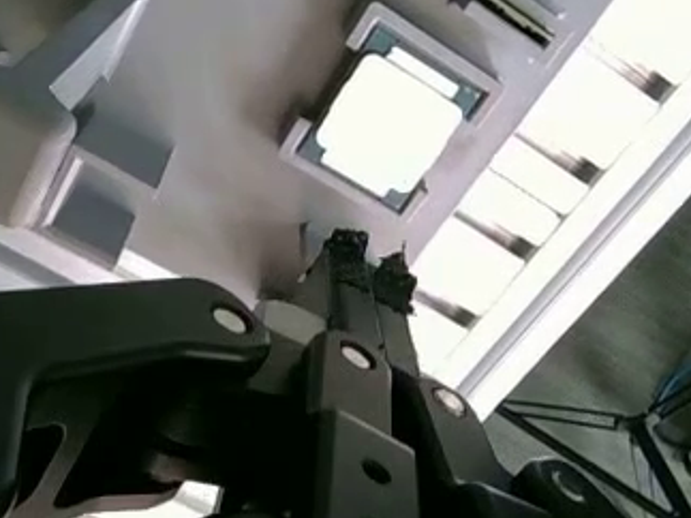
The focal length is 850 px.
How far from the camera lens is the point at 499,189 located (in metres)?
0.355

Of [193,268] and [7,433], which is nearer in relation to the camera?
[7,433]

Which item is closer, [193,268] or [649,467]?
[193,268]

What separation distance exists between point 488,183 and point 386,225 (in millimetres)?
44

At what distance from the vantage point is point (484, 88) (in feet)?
1.040

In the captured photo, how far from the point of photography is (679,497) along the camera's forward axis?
1159 mm

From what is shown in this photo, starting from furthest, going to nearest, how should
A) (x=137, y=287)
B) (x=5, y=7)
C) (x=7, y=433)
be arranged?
(x=5, y=7), (x=137, y=287), (x=7, y=433)

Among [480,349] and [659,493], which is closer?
[480,349]

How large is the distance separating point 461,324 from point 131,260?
0.148m

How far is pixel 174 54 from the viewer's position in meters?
0.318

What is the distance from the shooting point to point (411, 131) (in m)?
0.319

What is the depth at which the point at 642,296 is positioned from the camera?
1375 millimetres

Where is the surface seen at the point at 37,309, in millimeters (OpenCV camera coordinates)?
(-35, 6, 95)

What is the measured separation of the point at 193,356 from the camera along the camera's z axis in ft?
0.338

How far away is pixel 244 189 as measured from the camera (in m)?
0.342

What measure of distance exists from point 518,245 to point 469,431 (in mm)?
254

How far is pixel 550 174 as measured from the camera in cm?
35.3

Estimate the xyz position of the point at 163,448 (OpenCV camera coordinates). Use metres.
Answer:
(-0.024, 0.025, 0.107)

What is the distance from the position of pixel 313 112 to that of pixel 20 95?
156mm

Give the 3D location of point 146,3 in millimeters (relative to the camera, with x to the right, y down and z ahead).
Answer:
(-71, -90, 310)

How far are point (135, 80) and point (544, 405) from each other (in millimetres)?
1118

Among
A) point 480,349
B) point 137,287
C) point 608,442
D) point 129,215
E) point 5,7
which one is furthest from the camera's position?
point 608,442
